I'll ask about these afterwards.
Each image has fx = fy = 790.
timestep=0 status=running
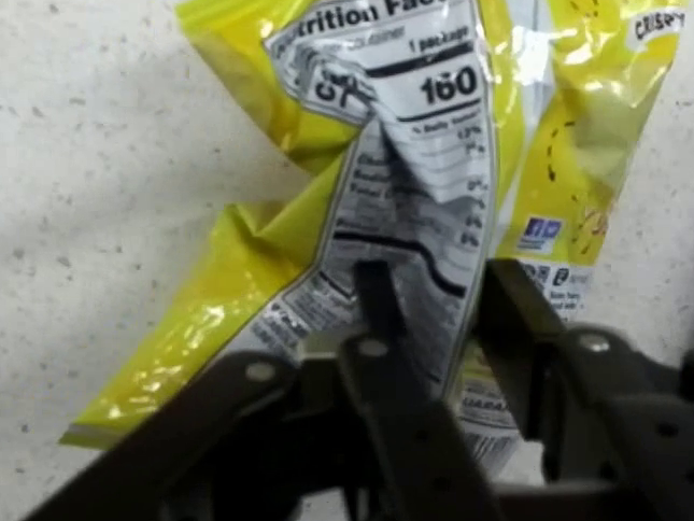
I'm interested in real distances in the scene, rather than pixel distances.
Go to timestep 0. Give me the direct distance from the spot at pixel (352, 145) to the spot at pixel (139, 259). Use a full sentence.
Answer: From the spot at pixel (352, 145) to the spot at pixel (139, 259) it is 3.4 inches.
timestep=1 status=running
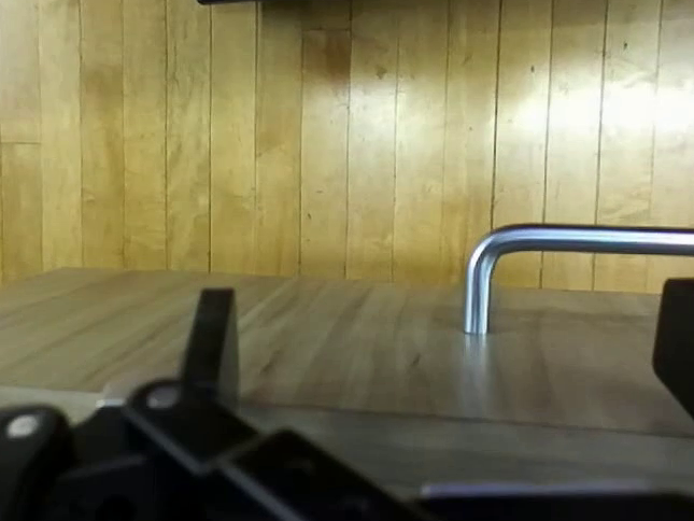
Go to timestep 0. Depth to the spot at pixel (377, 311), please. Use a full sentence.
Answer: The camera depth at the spot at pixel (377, 311) is 5.8 inches.
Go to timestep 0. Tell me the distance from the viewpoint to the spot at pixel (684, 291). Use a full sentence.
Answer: The camera sees the spot at pixel (684, 291) at a depth of 9.5 inches.
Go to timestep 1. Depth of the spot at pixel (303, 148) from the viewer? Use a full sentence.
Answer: The spot at pixel (303, 148) lies at roughly 38.1 inches from the camera.
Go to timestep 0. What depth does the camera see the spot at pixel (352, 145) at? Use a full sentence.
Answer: The image puts the spot at pixel (352, 145) at a depth of 6.0 inches.
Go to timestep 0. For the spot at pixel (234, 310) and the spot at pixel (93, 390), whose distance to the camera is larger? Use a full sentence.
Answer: When the spot at pixel (234, 310) and the spot at pixel (93, 390) are compared by camera distance, the farther is the spot at pixel (93, 390).
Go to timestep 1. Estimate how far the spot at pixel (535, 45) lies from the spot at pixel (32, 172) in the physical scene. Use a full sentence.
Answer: A straight line from the spot at pixel (32, 172) to the spot at pixel (535, 45) would be 25.6 inches long.
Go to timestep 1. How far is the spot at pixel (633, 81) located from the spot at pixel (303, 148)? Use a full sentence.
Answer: The distance from the spot at pixel (633, 81) to the spot at pixel (303, 148) is 15.3 inches.
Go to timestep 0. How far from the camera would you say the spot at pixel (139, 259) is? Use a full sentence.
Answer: The spot at pixel (139, 259) sits 8.3 inches from the camera.
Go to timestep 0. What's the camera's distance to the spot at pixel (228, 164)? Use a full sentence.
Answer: The image puts the spot at pixel (228, 164) at a depth of 8.2 inches.
